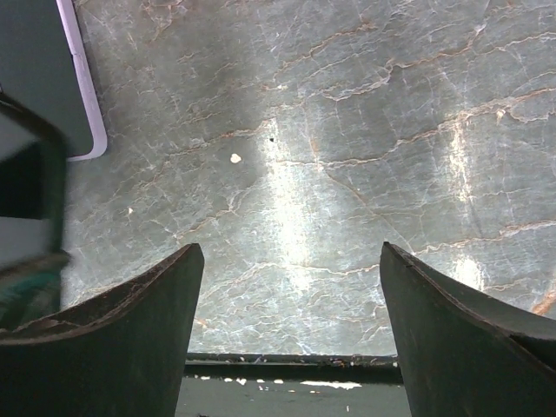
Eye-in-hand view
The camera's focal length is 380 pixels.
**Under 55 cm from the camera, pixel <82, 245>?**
yes

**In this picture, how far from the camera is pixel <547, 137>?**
19.0 cm

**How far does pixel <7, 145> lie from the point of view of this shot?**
18.1 cm

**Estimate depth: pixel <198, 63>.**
24.0 cm

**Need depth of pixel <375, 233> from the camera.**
23.4 cm

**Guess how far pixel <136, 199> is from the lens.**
28.4 cm

